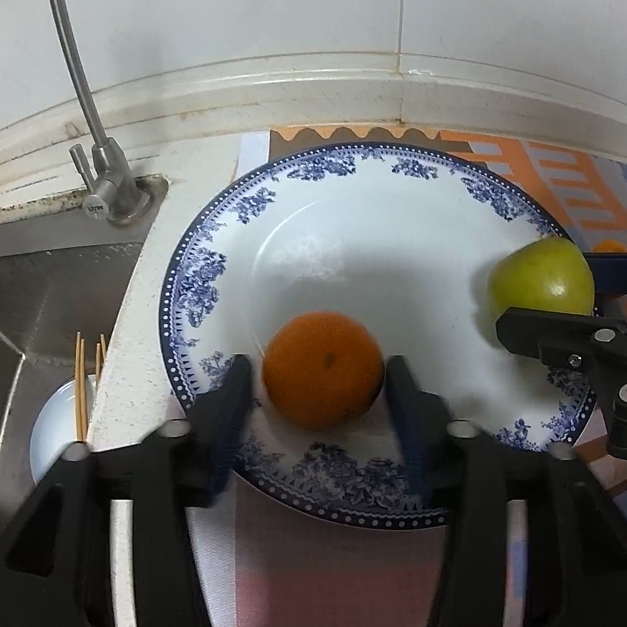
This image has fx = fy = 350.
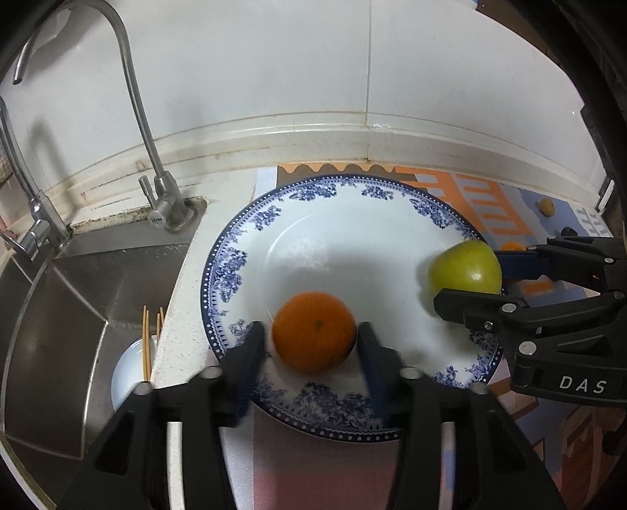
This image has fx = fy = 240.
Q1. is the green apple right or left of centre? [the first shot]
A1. Right

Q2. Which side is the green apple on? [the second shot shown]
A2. Right

